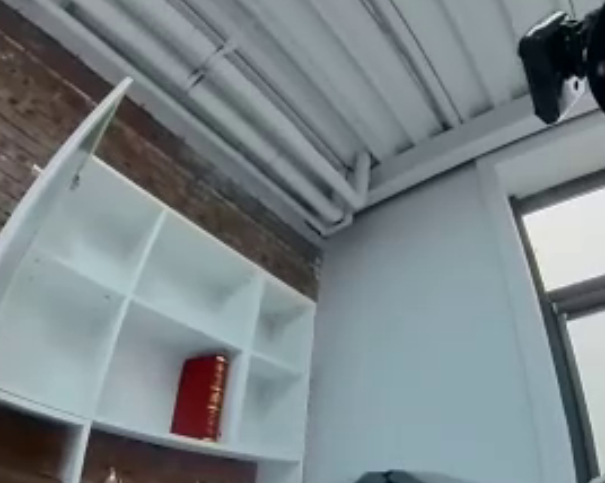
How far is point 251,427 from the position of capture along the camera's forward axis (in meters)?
1.208

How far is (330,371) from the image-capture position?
1600 millimetres

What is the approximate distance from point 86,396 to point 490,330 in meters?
1.331

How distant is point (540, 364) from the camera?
932mm

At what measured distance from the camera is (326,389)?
155.2 centimetres

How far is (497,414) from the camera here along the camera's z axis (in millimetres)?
944

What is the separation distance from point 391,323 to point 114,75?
5.544 feet

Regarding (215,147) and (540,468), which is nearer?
(540,468)

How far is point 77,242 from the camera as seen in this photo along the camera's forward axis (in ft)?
3.498

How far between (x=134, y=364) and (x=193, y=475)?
0.453 meters

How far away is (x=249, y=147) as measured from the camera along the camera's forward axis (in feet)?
5.368

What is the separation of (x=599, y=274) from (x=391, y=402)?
112.8 cm

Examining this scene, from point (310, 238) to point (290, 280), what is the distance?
16.65 inches

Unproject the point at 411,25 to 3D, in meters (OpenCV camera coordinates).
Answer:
(0.466, -1.041, 1.483)

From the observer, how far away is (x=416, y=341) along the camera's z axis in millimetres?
1354

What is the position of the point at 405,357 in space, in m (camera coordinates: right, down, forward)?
(0.431, 0.493, 1.348)

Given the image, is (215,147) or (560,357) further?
(215,147)

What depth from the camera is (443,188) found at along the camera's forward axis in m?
1.792

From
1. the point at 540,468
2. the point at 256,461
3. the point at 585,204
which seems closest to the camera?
the point at 540,468

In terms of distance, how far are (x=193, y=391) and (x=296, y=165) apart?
1.190 metres

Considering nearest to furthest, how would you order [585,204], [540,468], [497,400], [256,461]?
[540,468]
[497,400]
[256,461]
[585,204]

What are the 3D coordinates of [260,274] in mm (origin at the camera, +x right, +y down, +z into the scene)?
(-159, 121, 1306)

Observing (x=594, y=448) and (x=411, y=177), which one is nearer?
(x=594, y=448)
